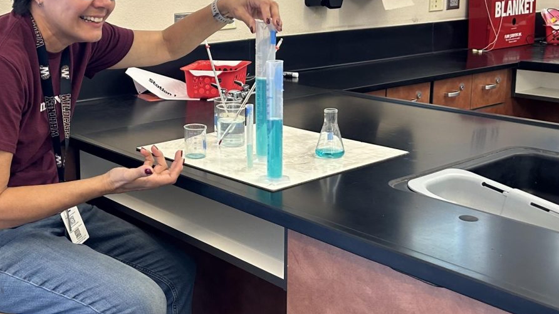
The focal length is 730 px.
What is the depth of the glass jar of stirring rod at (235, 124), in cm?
177.4
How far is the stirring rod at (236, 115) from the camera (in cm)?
175.0
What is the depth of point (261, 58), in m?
1.547
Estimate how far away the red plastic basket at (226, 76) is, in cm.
247.3
